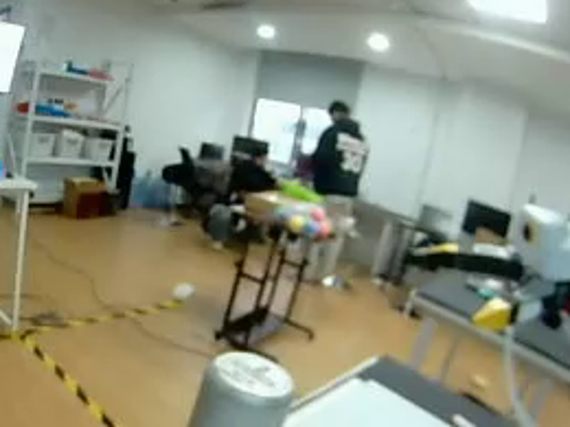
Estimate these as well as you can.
[request] the depth at point column 441, row 123? Measure in meters.
[reply] Approx. 4.84 m
[request] the depth at point column 378, row 336? Measure in meters.
[reply] Approx. 3.37 m
[request] the depth at point column 292, row 121? Measure in meters.
[reply] Approx. 5.68 m
[request] the depth at point column 452, row 147? Measure in meters.
[reply] Approx. 4.79 m
[request] the depth at point column 141, row 360? Measure in meters.
[reply] Approx. 2.02 m
